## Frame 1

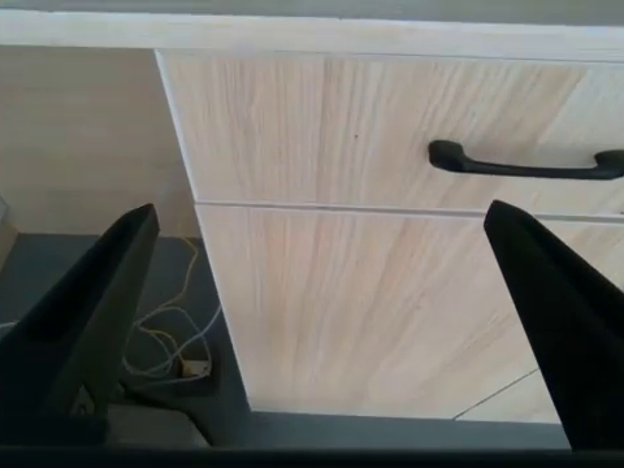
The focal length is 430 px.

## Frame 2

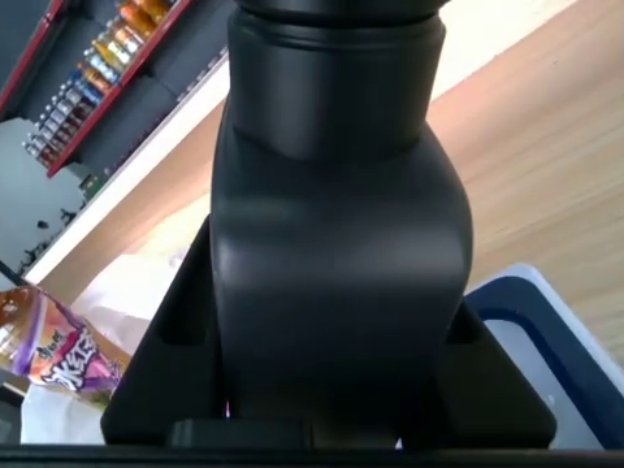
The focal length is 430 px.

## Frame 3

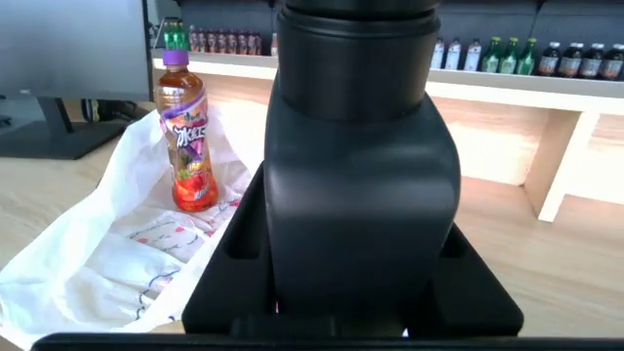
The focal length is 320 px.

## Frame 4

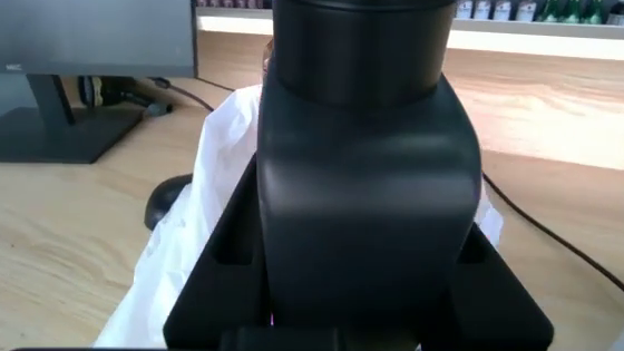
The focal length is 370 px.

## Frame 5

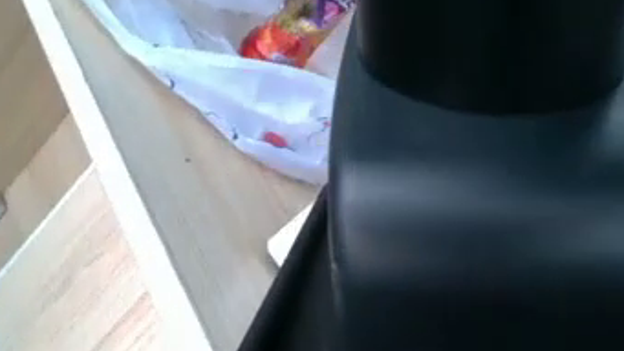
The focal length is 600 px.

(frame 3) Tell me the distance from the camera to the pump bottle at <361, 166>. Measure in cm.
5.6cm
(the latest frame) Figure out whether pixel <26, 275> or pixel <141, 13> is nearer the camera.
Pixel <26, 275>
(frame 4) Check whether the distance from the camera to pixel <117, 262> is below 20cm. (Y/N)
N
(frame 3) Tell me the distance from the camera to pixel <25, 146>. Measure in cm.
62.5cm
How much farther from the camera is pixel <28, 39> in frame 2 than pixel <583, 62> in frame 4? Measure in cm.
130.2cm
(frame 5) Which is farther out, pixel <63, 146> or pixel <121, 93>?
Pixel <63, 146>
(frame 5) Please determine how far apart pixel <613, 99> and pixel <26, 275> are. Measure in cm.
36.8cm
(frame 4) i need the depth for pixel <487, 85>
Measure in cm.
45.6cm
